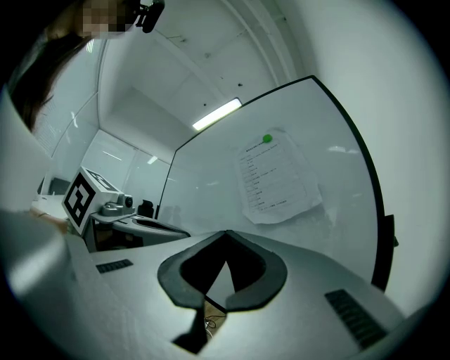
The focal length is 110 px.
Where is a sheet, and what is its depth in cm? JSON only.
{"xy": [275, 176], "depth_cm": 27.9}
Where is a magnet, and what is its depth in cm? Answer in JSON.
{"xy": [267, 139], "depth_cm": 33.5}
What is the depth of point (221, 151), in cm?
48.4
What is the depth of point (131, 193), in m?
2.088
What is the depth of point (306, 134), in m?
0.252
